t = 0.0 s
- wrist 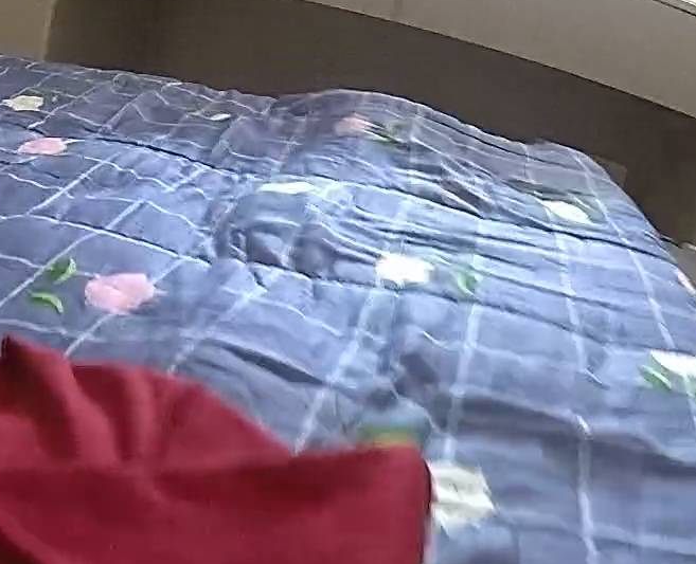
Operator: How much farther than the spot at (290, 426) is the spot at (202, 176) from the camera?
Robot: roughly 35.6 cm
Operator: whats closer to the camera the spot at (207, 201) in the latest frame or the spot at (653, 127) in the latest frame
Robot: the spot at (207, 201) in the latest frame
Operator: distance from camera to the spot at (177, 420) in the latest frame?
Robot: roughly 30.8 cm
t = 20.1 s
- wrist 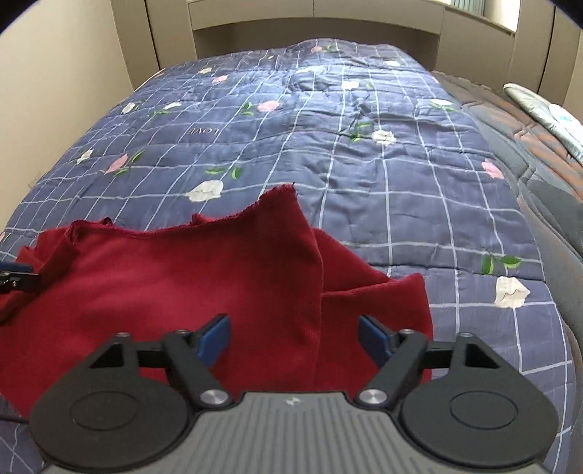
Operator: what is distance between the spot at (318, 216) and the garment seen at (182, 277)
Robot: roughly 14.4 cm
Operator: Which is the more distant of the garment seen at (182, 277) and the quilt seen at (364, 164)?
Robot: the quilt
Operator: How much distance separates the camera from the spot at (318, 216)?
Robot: roughly 27.2 cm
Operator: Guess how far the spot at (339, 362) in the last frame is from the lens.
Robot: roughly 16.2 cm
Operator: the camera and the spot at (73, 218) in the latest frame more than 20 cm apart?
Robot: yes
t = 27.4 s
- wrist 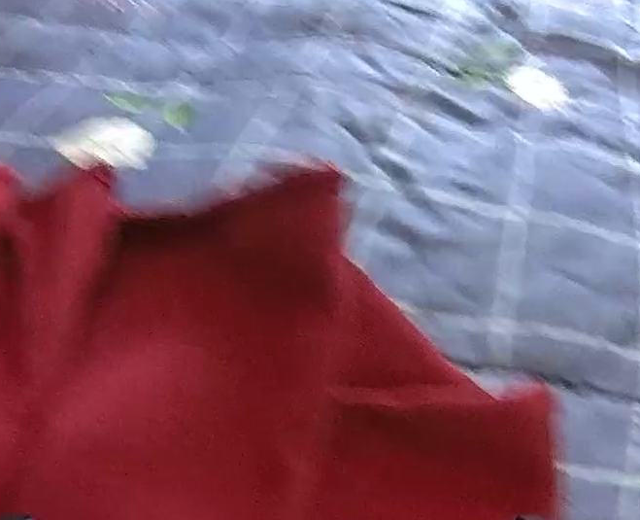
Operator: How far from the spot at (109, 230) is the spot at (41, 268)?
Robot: roughly 3.3 cm
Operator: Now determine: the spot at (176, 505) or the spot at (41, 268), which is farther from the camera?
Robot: the spot at (41, 268)
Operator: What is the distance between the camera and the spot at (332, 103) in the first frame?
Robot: roughly 93.7 cm
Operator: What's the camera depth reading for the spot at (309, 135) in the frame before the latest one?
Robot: roughly 36.4 cm
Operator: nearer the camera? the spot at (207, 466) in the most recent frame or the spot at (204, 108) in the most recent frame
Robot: the spot at (207, 466) in the most recent frame
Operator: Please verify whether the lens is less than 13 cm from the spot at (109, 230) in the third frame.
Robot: no
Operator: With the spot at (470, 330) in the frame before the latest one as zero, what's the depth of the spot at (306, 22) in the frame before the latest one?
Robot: roughly 110.1 cm
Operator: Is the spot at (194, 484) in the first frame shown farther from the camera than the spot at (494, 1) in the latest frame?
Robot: no
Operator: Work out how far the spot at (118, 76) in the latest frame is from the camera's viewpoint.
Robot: roughly 42.5 cm
